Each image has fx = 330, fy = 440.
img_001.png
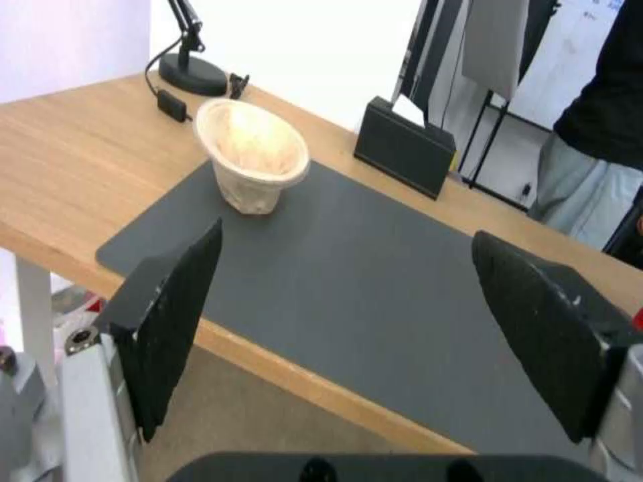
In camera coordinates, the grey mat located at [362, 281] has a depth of 16.0 inches.
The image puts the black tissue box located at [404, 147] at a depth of 26.1 inches.
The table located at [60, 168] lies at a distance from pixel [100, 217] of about 3.3 inches.
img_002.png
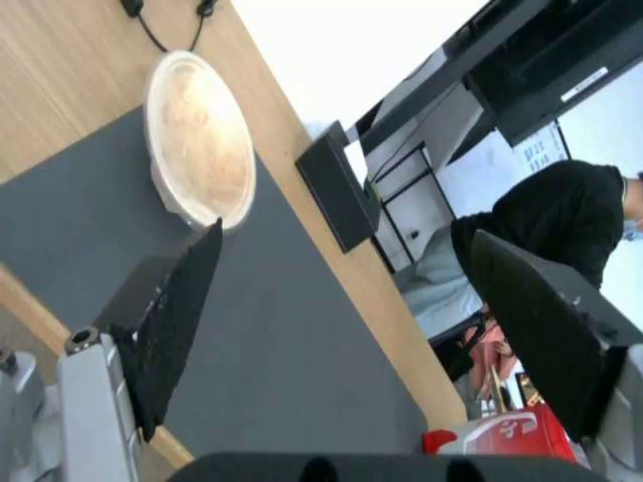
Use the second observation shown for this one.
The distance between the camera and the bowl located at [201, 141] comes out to 17.3 inches.
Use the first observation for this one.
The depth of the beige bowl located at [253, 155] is 19.1 inches.
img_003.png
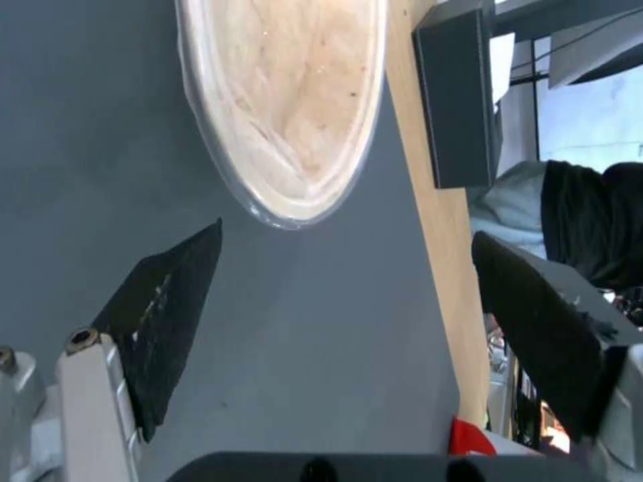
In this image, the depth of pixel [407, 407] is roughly 17.9 inches.
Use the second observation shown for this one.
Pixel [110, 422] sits 2.4 inches from the camera.
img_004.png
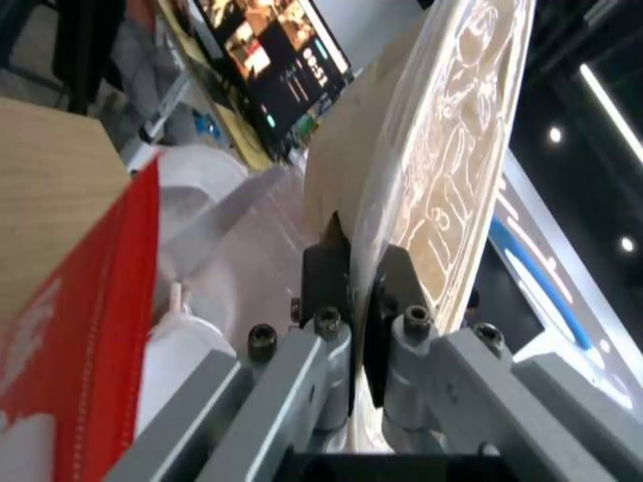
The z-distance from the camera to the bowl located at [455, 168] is 7.0 inches.
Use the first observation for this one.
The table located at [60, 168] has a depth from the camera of 14.5 inches.
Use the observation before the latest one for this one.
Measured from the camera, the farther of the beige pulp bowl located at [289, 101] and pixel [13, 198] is the beige pulp bowl located at [289, 101].
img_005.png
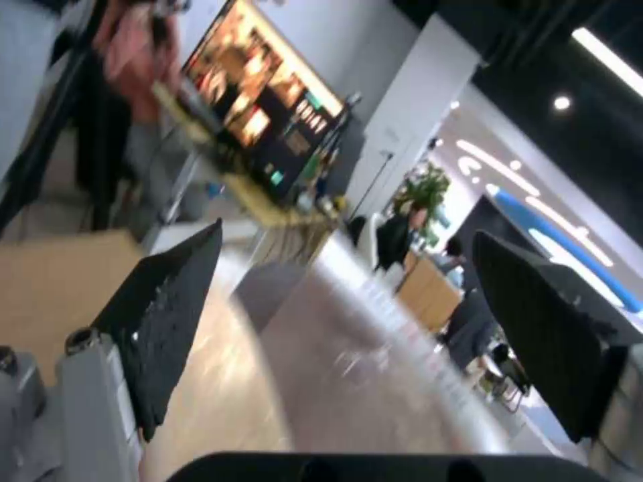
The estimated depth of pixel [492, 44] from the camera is 187.6 inches.
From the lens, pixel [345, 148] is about 86.6 inches away.
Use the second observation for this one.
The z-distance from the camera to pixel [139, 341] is 3.0 inches.
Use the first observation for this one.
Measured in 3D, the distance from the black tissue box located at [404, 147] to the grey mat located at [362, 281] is 13.3 inches.
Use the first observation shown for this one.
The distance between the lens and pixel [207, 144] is 14.3 inches.
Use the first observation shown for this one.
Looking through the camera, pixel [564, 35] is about 86.4 inches away.
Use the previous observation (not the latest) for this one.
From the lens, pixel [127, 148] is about 54.5 inches away.
